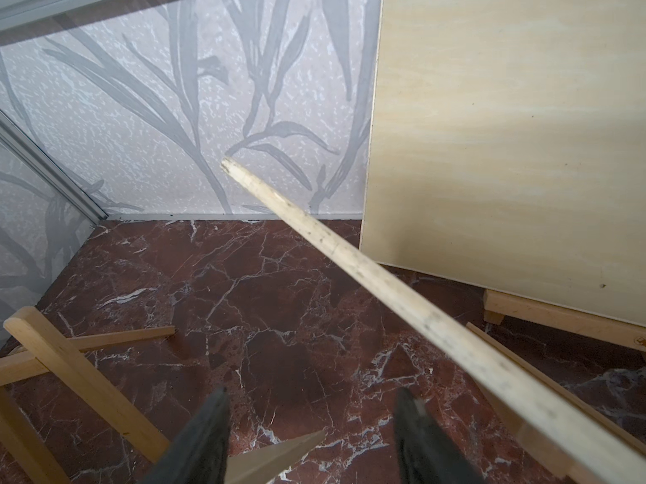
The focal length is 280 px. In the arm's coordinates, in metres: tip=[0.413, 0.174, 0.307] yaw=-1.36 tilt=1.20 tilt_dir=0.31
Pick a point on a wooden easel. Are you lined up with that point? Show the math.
Wooden easel: at (53, 353)
Going straight down, the gripper lands at: (375, 475)
Error right in the image ≈ -0.231 m
Error up in the image ≈ 0.059 m
Image right, in the arm's axes = (cos(yaw), sin(yaw)) = (cos(-1.36), sin(-1.36)) = (0.209, -0.978)
Image up, in the arm's axes = (-sin(yaw), cos(yaw)) = (0.978, 0.209)
Move = error right * image right + error up * image up = -0.231 * (0.209, -0.978) + 0.059 * (0.978, 0.209) = (0.009, 0.238) m
Goal = tip + move = (0.413, 0.174) + (0.009, 0.238) = (0.422, 0.412) m
Distance to move = sqrt(0.009^2 + 0.238^2) = 0.238 m
Lined up (within 0.02 m)? 0.238 >= 0.02, so no
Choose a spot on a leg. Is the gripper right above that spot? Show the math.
Leg: at (17, 425)
Going straight down, the gripper lands at: (375, 475)
Error right in the image ≈ -0.315 m
Error up in the image ≈ 0.024 m
Image right, in the arm's axes = (cos(yaw), sin(yaw)) = (cos(-1.36), sin(-1.36)) = (0.209, -0.978)
Image up, in the arm's axes = (-sin(yaw), cos(yaw)) = (0.978, 0.209)
Move = error right * image right + error up * image up = -0.315 * (0.209, -0.978) + 0.024 * (0.978, 0.209) = (-0.042, 0.313) m
Goal = tip + move = (0.413, 0.174) + (-0.042, 0.313) = (0.371, 0.487) m
Distance to move = sqrt((-0.042)^2 + 0.313^2) = 0.316 m
Lined up (within 0.02 m)? 0.316 >= 0.02, so no
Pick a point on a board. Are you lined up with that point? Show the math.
Board: at (543, 189)
Going straight down, the gripper lands at: (375, 475)
Error right in the image ≈ 0.213 m
Error up in the image ≈ 0.208 m
Image right, in the arm's axes = (cos(yaw), sin(yaw)) = (cos(-1.36), sin(-1.36)) = (0.209, -0.978)
Image up, in the arm's axes = (-sin(yaw), cos(yaw)) = (0.978, 0.209)
Move = error right * image right + error up * image up = 0.213 * (0.209, -0.978) + 0.208 * (0.978, 0.209) = (0.248, -0.165) m
Goal = tip + move = (0.413, 0.174) + (0.248, -0.165) = (0.661, 0.009) m
Distance to move = sqrt(0.248^2 + (-0.165)^2) = 0.298 m
Lined up (within 0.02 m)? 0.298 >= 0.02, so no
